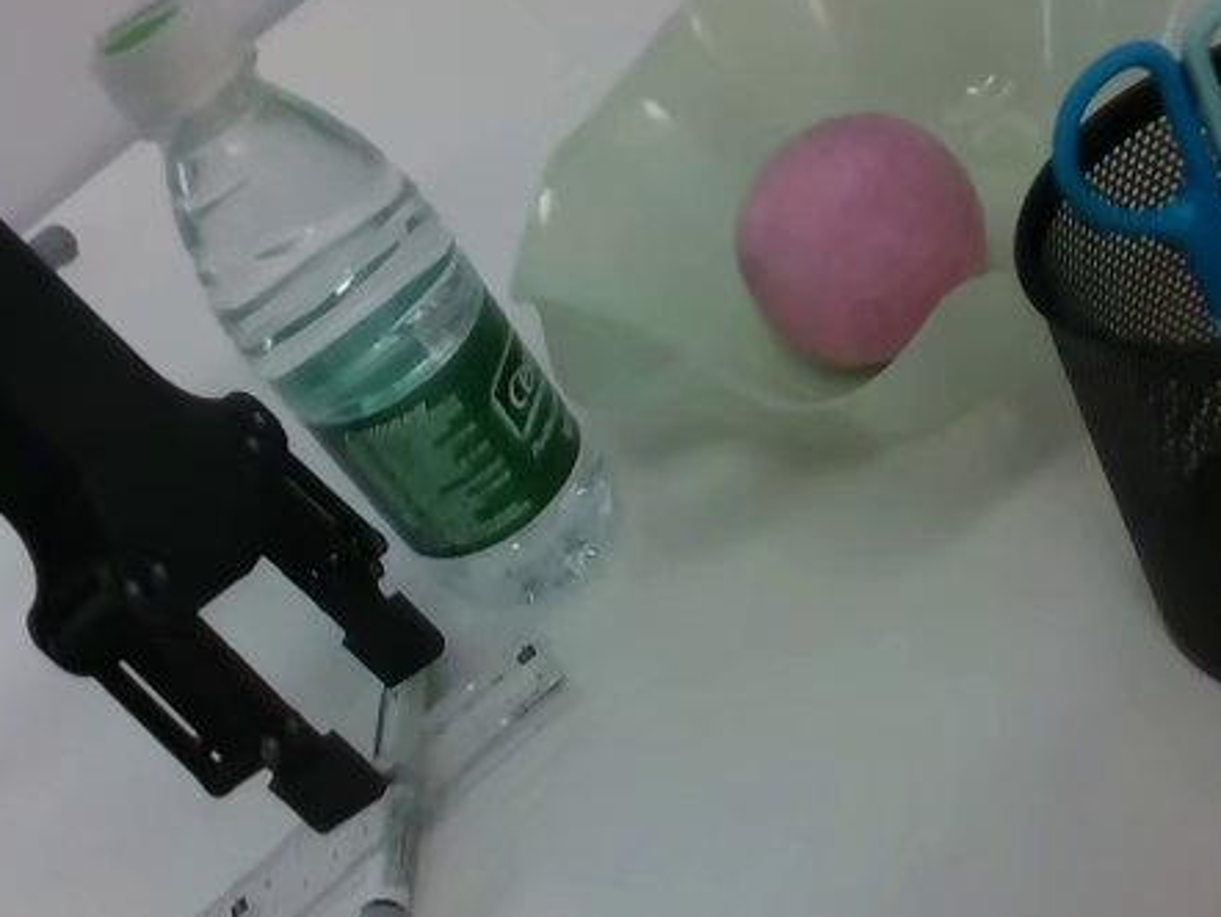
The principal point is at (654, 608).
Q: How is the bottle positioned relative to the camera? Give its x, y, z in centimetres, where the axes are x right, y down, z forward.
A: -7.4, -7.8, 39.6
